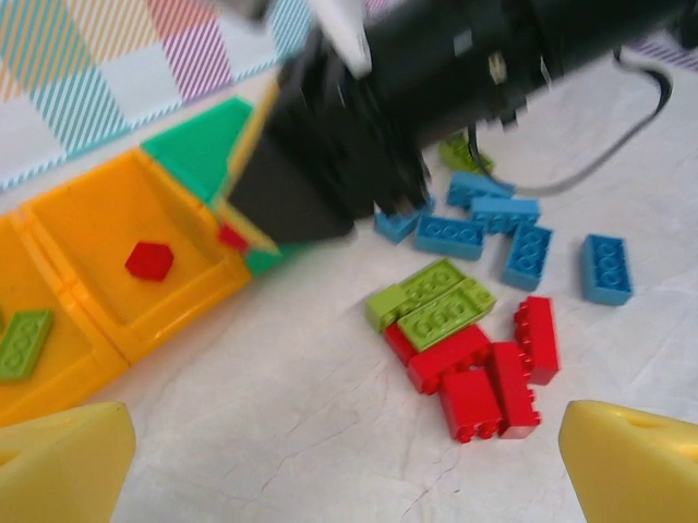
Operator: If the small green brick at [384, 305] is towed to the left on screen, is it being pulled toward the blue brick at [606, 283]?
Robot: No
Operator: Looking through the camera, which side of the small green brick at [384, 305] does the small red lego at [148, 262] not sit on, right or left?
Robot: Right
